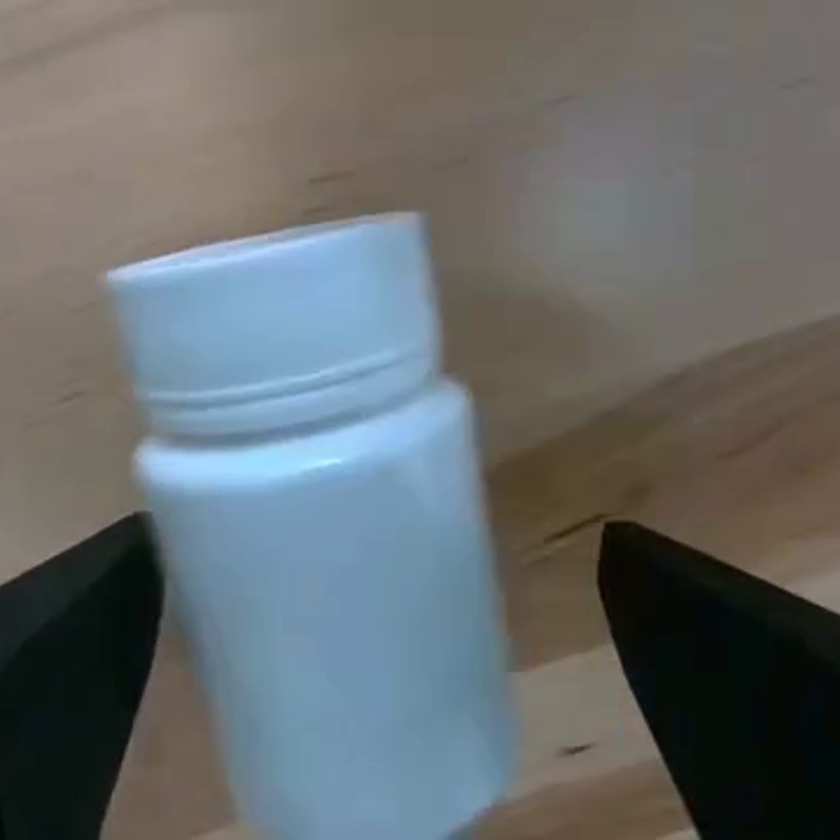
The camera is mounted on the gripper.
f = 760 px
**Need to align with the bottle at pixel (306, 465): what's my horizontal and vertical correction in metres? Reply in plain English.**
Depth aside, aligning with the bottle at pixel (306, 465) needs a move of 0.012 m to the left and 0.026 m up.

